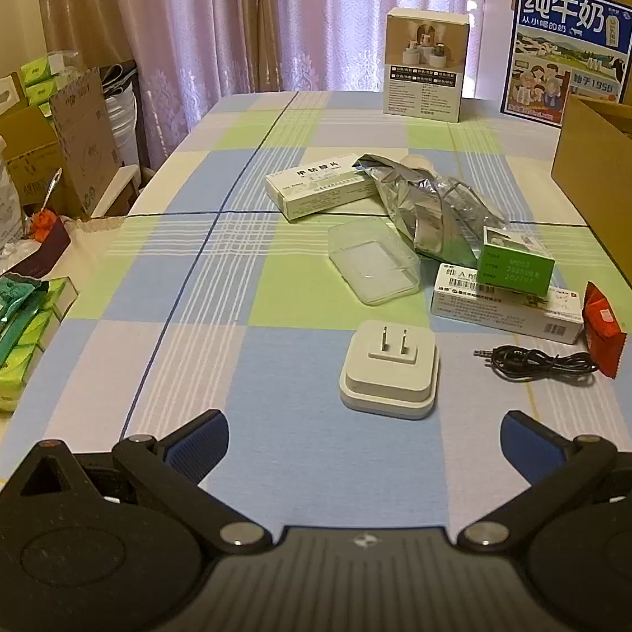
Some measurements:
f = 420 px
If the photo were mistakenly rotated 180 degrees and then flipped top-to-bottom, which side of centre would the long white box at (507,306) be on, left or right?
Answer:
left
Which side, right or left, should the arm veer to avoid clipping the crumpled silver foil bag at (417,202)?
Answer:
left
